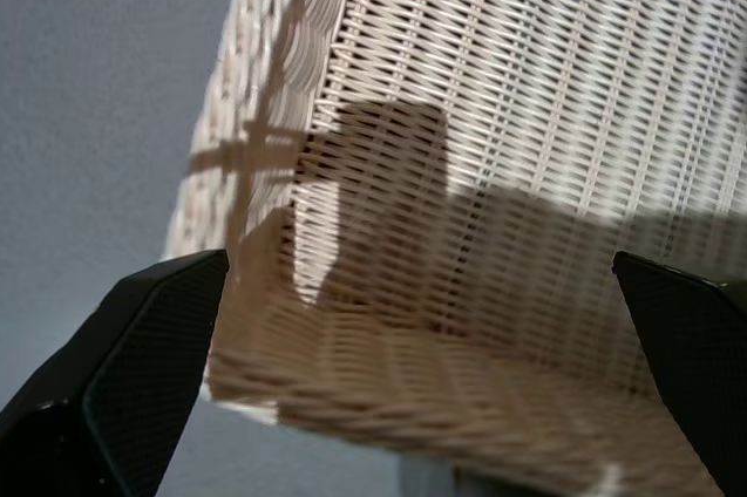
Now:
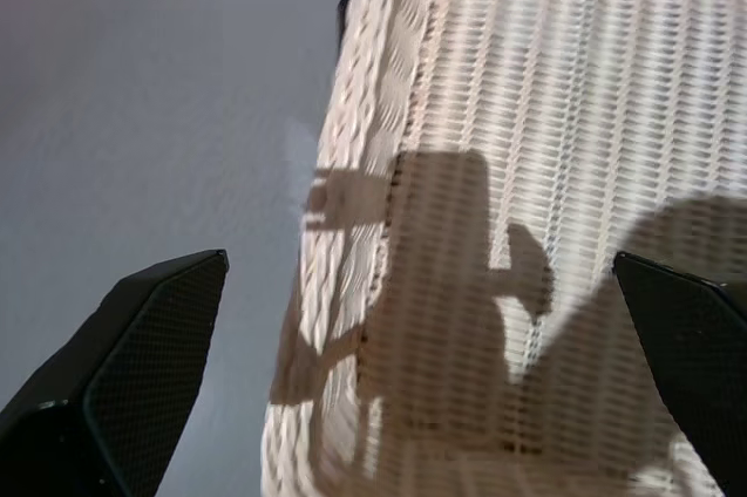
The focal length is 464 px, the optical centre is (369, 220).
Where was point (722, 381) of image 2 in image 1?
on the gripper
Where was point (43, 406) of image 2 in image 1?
on the gripper
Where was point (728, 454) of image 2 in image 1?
on the gripper
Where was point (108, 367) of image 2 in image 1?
on the gripper
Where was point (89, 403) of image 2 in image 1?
on the gripper
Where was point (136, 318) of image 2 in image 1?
on the gripper
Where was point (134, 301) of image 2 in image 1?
on the gripper
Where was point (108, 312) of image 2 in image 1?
on the gripper
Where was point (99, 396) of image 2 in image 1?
on the gripper
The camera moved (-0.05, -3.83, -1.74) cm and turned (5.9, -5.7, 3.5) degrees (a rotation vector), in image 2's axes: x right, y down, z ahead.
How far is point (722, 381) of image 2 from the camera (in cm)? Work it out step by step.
Match in image 1: it moves with the camera, so can't triangulate
Estimated depth ≈ 7.3 cm
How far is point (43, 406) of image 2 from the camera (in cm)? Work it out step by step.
Match in image 1: it moves with the camera, so can't triangulate
Estimated depth ≈ 5.6 cm
